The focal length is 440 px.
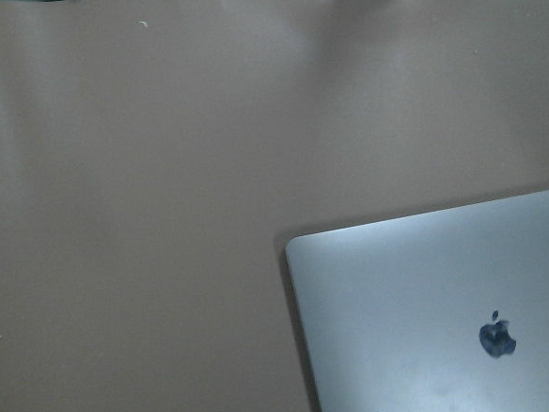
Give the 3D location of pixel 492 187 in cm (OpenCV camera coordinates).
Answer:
(19.3, -1.6, 39.0)

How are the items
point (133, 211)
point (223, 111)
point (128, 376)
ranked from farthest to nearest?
point (223, 111), point (133, 211), point (128, 376)

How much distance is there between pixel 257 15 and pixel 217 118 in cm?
10.6

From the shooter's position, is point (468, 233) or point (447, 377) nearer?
point (447, 377)

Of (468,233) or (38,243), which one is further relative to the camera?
(468,233)

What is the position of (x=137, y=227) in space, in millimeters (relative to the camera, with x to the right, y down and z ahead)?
(-110, 17, 349)

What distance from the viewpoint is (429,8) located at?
1.374 ft

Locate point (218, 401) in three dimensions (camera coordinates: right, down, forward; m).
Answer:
(-0.042, 0.147, 0.332)

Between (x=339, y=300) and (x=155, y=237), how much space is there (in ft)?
0.509

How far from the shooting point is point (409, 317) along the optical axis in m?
0.350

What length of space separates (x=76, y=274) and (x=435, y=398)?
29.4 centimetres

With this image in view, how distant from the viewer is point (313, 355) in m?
0.338

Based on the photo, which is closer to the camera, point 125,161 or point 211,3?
point 125,161

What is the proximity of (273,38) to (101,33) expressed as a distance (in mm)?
151

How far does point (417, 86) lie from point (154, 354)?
32.2 centimetres

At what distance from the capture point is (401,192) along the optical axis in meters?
0.380

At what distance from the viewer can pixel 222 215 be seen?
359 mm

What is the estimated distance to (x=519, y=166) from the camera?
397 millimetres

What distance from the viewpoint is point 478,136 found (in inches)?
15.69

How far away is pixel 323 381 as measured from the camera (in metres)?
0.335

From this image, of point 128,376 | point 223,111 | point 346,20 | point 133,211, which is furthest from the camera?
point 346,20

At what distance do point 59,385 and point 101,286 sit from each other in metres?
0.076

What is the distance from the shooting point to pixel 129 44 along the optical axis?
379 mm
